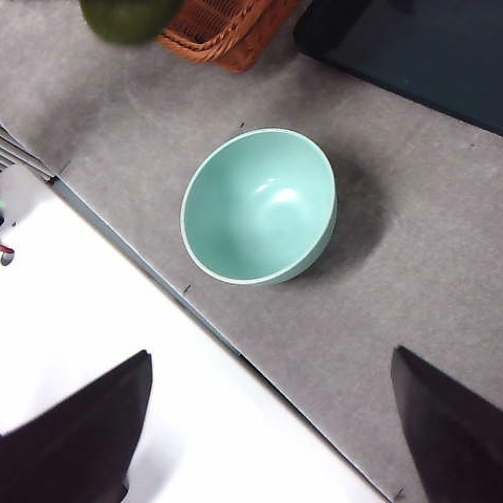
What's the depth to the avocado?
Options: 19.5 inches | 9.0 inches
9.0 inches
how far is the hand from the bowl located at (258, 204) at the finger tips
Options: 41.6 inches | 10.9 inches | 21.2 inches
10.9 inches
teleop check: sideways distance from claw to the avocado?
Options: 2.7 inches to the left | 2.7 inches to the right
2.7 inches to the left
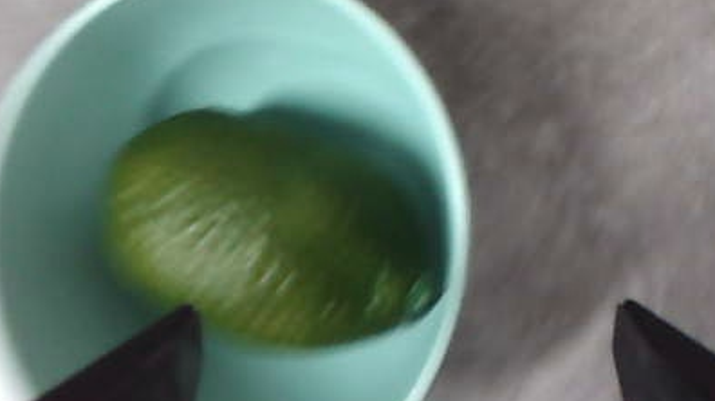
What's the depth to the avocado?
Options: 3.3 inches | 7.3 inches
7.3 inches
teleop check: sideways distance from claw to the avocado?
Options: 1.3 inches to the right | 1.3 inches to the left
1.3 inches to the left
